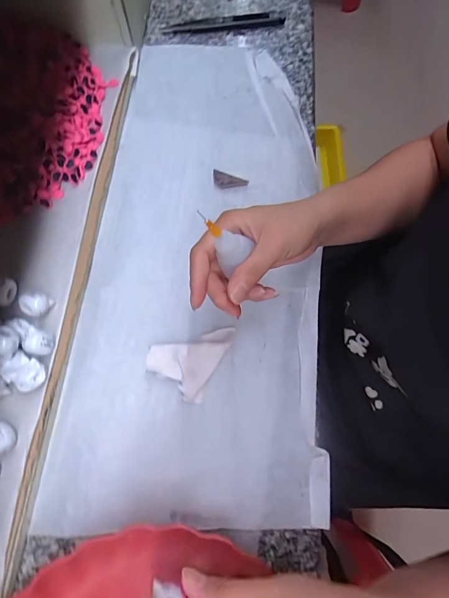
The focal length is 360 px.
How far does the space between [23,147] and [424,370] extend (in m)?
0.426

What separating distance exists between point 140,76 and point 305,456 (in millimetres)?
451

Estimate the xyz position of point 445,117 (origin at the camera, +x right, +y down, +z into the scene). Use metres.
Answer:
(1.400, -1.148, 2.262)

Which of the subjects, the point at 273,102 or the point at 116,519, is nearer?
the point at 116,519

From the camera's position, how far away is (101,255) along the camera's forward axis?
356 millimetres

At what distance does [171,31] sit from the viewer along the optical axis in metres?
0.456

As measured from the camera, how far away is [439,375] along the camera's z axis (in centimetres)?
30.0

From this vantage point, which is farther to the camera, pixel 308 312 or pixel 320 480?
pixel 308 312

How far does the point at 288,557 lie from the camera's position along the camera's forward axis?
0.977ft

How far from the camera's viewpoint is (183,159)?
0.389 metres

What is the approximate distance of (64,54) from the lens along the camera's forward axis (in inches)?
15.41

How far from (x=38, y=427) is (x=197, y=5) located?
54.2cm

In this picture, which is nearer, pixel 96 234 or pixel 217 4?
pixel 96 234

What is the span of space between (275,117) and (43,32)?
266 mm

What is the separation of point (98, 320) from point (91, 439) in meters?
0.105

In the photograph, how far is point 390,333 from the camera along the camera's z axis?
12.96 inches

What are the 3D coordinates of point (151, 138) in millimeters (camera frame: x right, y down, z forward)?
(-81, -177, 395)

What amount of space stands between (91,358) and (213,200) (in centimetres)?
20.3

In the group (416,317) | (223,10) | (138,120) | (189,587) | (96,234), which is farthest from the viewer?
(223,10)

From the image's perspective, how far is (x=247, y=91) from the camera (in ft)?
1.422

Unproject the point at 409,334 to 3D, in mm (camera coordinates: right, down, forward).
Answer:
(167, 32, 322)

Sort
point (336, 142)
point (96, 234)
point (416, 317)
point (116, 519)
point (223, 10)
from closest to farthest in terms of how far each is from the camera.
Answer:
1. point (116, 519)
2. point (416, 317)
3. point (96, 234)
4. point (223, 10)
5. point (336, 142)

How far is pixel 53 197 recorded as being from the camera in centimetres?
35.7
